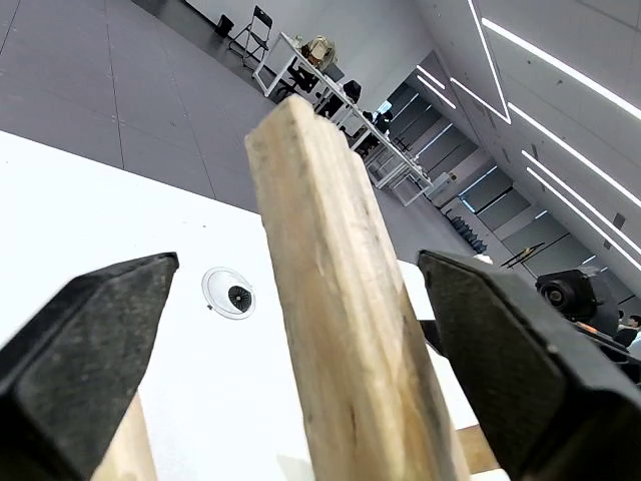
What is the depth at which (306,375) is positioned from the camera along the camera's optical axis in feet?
0.243

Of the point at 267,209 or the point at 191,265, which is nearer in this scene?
the point at 267,209

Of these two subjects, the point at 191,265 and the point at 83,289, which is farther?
the point at 191,265

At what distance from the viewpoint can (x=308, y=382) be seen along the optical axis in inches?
2.89

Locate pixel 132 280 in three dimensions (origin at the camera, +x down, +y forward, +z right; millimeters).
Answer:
(7, 72, -43)

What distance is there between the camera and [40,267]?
217 mm

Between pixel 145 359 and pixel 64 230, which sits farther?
pixel 64 230

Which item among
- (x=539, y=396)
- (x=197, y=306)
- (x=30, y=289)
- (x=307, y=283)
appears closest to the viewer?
(x=539, y=396)

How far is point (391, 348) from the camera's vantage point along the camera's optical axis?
0.070 metres

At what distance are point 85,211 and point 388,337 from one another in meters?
0.299

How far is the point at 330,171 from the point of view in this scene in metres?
0.084

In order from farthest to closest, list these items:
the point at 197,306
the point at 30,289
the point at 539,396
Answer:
the point at 197,306, the point at 30,289, the point at 539,396

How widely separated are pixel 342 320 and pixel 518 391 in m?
0.035

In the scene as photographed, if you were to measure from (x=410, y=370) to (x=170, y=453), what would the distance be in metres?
0.201

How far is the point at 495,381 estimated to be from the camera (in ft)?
0.202

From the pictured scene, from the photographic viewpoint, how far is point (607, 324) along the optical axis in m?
0.230

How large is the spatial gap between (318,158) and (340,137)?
0.067 feet

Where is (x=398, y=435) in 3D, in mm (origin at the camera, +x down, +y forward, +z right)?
(38, 62, 17)

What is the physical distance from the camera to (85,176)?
29.2cm

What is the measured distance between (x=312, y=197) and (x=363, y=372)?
4.4cm

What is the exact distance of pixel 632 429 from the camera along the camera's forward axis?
40 millimetres

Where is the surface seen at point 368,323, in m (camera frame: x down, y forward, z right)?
(0.017, 0.070, 0.013)

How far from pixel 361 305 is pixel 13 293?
0.243m
